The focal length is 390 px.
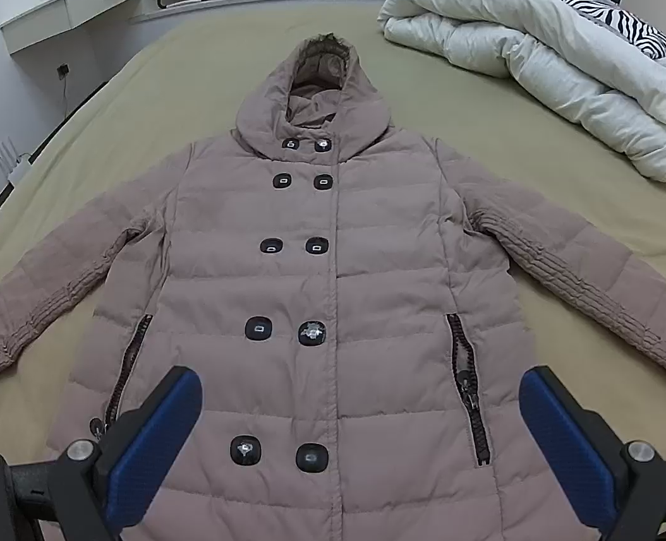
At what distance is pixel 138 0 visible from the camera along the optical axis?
1.799 meters

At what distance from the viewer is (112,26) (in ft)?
6.286

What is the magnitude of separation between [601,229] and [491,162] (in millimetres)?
213

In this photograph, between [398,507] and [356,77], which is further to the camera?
[356,77]

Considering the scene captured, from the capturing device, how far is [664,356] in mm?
309

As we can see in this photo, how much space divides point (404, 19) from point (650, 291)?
1001 millimetres

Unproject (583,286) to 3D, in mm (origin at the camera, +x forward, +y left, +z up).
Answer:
(374, -282, -21)

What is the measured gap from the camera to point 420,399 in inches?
12.65

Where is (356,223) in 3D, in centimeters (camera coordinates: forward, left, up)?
(46.7, -2.8, 5.6)

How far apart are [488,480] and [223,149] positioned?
1.873 ft

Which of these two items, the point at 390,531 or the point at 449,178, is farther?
the point at 449,178

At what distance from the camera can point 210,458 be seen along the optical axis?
0.957 ft

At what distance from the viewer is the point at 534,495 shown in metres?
0.256

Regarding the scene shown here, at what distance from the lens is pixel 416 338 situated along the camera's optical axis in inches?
14.14

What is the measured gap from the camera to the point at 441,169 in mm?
525

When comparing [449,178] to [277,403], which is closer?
[277,403]

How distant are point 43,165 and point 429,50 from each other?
1.033m

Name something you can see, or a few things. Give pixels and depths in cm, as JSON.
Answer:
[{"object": "long mauve quilted hooded coat", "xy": [332, 273], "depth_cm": 41.5}, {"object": "zebra-print pillow", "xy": [598, 2], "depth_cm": 63.8}]
